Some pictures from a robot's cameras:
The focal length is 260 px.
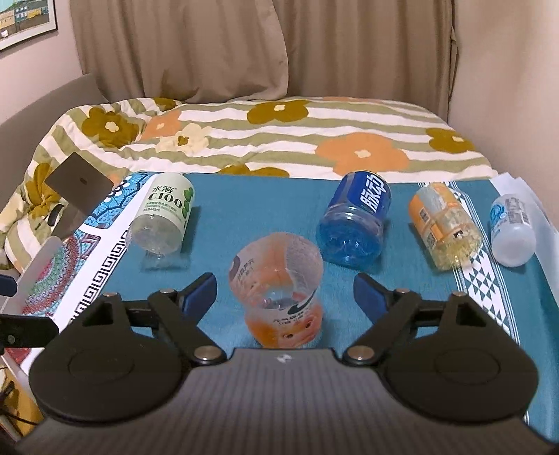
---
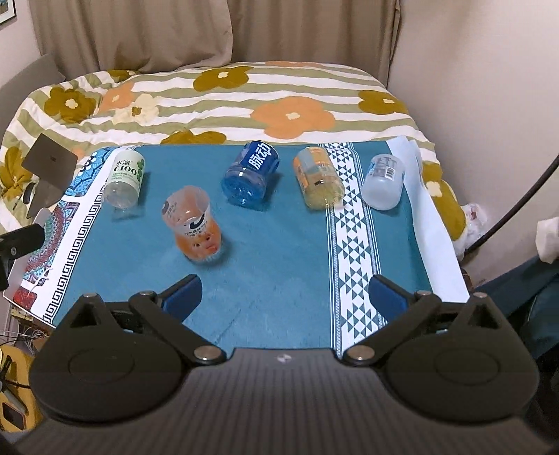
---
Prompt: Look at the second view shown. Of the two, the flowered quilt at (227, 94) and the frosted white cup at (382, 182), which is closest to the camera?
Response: The frosted white cup

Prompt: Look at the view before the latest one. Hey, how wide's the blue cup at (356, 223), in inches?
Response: 2.3in

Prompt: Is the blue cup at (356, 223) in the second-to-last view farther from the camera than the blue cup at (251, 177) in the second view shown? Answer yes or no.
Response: No

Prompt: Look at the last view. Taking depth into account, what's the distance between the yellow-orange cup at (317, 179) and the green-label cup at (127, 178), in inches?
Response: 11.4in

